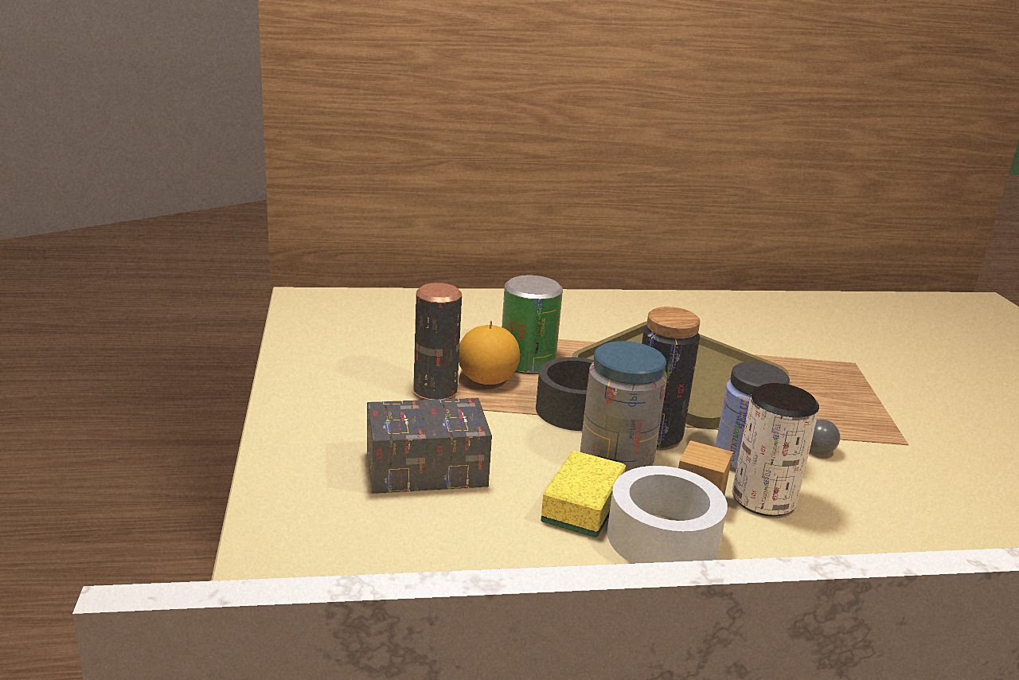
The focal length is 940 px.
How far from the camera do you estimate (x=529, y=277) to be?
1.209 m

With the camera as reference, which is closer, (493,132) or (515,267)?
(493,132)

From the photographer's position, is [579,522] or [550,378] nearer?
[579,522]

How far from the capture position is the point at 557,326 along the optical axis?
1.195 metres

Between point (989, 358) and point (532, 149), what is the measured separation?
2.412ft

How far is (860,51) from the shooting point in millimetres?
1461

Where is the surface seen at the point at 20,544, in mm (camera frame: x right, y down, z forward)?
(-1087, 454, 2087)

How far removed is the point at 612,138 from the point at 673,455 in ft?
1.994

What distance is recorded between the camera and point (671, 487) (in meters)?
0.925

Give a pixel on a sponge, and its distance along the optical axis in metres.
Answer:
[581, 494], 0.904 metres

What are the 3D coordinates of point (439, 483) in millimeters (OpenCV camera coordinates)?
(-71, 145, 951)

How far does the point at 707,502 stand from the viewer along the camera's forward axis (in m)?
0.893

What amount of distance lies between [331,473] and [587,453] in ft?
0.883

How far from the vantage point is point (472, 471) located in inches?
37.52

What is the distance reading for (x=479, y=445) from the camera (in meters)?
0.941

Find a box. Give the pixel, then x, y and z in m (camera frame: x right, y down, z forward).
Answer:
(427, 445), at (-0.081, 0.104, 0.929)

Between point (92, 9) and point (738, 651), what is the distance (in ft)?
12.907

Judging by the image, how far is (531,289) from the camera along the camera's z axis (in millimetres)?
1171

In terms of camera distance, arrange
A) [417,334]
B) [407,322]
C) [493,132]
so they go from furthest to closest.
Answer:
1. [493,132]
2. [407,322]
3. [417,334]
